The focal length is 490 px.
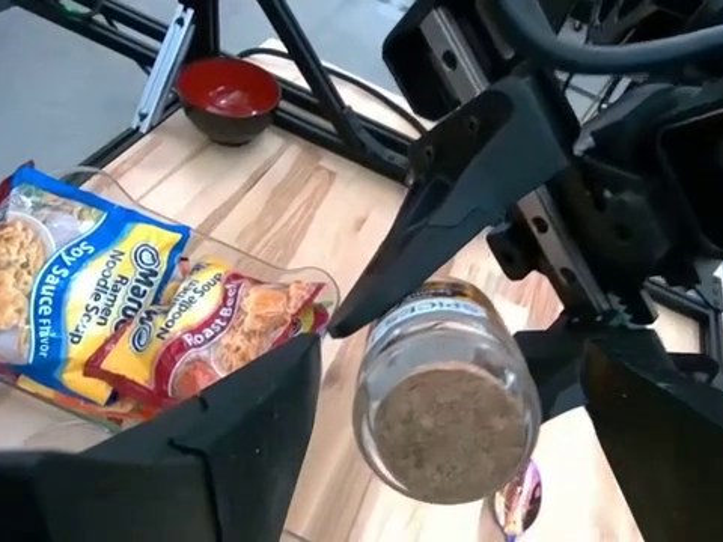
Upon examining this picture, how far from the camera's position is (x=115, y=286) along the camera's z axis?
0.36 m

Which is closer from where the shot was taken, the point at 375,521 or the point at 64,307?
the point at 64,307

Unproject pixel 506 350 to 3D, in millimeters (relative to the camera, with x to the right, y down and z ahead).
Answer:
(31, 17, 101)

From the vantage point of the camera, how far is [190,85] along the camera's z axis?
0.58m

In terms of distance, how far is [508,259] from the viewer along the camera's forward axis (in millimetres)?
195

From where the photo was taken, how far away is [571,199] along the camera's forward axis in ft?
0.51

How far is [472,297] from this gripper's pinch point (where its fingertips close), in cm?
2.2

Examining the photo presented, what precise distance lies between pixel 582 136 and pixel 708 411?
109 mm

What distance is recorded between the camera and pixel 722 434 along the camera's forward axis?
0.06 meters

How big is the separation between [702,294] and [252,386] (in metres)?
0.70

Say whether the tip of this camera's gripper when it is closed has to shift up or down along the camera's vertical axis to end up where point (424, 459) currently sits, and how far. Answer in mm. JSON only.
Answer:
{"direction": "down", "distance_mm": 19}

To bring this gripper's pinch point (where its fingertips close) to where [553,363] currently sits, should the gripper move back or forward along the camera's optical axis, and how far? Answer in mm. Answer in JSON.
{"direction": "forward", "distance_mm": 42}

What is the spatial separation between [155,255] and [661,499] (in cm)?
37.1

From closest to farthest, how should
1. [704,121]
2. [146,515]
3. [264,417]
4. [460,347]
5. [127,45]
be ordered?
[146,515] → [264,417] → [460,347] → [704,121] → [127,45]

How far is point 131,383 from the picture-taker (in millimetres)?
339

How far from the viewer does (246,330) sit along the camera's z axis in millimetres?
346

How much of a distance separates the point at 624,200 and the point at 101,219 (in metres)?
0.35

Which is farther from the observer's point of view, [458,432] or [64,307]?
[64,307]

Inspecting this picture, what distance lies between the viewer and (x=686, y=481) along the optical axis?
67 mm

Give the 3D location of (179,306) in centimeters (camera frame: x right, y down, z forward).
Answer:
(-12.5, 2.5, 35.4)

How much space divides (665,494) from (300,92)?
673 mm

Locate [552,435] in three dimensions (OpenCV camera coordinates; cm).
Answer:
(19.0, 16.5, 46.9)

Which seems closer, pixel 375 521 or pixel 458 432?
pixel 458 432

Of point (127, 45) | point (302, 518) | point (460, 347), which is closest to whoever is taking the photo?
point (460, 347)

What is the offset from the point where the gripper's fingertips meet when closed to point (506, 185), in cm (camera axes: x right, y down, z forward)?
(1.9, -4.3, 2.6)

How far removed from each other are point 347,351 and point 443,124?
0.35 metres

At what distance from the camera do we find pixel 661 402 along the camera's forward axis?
7.2 cm
